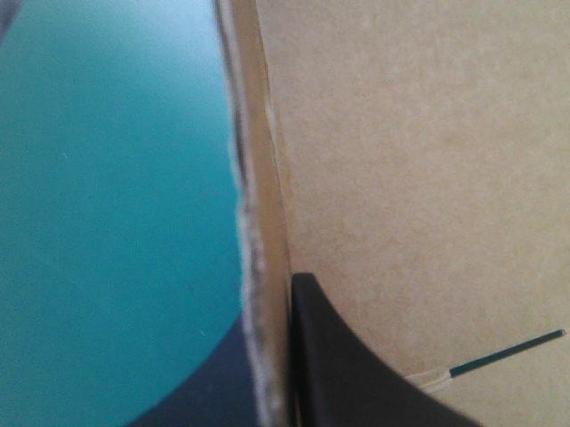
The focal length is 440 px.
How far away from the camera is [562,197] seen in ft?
0.759

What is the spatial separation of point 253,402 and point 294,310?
0.038 metres

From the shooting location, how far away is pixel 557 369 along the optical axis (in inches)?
8.91

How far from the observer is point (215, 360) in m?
0.077

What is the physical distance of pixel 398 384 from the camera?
68mm

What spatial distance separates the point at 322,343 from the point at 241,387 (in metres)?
0.019

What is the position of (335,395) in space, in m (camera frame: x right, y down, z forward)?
(0.008, 0.030, 0.065)

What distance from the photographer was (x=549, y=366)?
0.748 ft

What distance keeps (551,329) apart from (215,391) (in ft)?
0.730

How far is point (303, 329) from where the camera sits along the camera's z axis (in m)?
0.088

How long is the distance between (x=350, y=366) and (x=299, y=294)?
0.030m

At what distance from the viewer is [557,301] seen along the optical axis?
8.96 inches

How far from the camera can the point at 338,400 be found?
2.49 inches

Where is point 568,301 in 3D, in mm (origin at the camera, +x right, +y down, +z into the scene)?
(146, 56, 226)

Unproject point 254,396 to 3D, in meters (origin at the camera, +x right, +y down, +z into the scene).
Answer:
(-0.004, 0.030, 0.065)

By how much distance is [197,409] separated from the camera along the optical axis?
0.204ft
